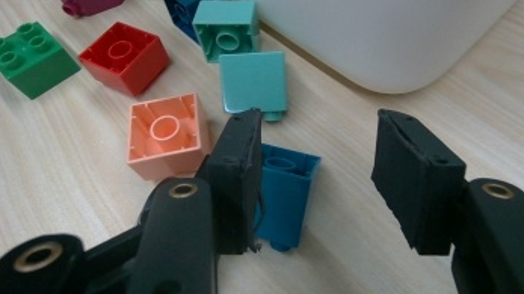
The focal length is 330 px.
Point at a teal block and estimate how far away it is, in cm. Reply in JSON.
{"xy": [225, 18], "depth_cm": 17.2}
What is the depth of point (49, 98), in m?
0.188
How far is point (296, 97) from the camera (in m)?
0.181
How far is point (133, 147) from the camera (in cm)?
14.1
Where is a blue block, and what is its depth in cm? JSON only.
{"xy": [290, 166], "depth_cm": 14.0}
